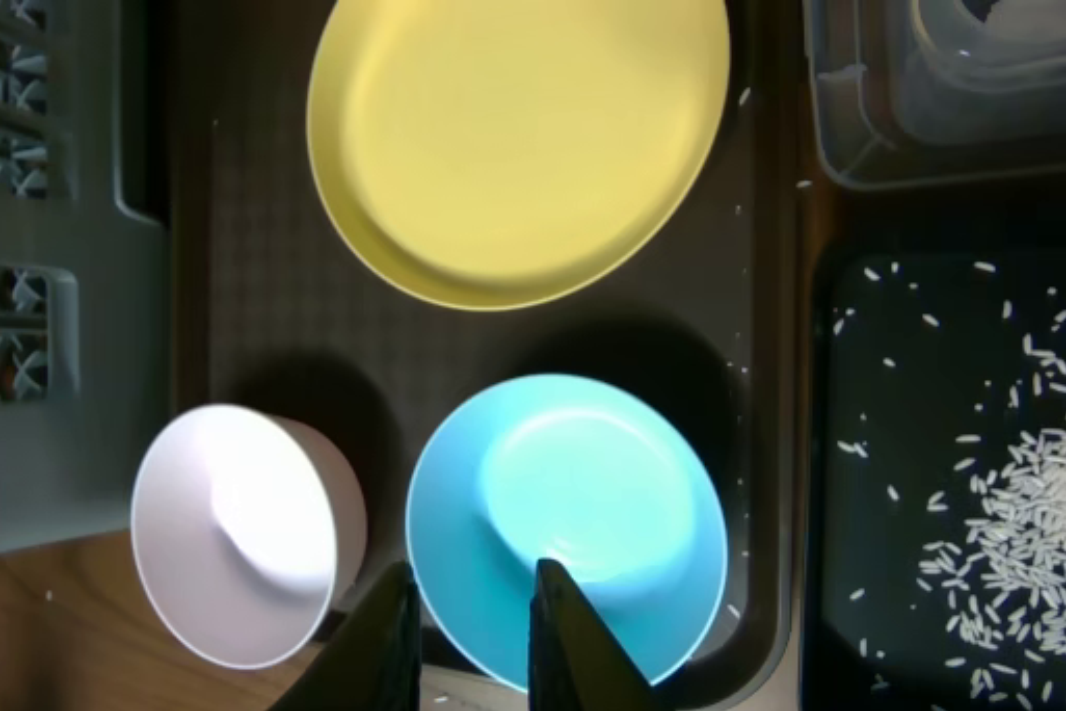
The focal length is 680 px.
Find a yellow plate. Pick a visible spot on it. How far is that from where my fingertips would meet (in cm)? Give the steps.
Where the fingertips would meet: at (464, 619), depth ~ 9.5 cm
Yellow plate: at (514, 136), depth ~ 29.6 cm
Ahead = object depth - fingertip depth = 29.6 - 9.5 = 20.1 cm
Right of the fingertips ~ 2.2 cm
Down from the fingertips ~ -13.8 cm
Straight-line distance = sqrt(ahead**2 + right**2 + down**2) = sqrt(20.1**2 + 2.2**2 + (-13.8)**2) = 24.5 cm
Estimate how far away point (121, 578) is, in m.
0.399
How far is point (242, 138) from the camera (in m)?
0.355
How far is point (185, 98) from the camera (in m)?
0.368
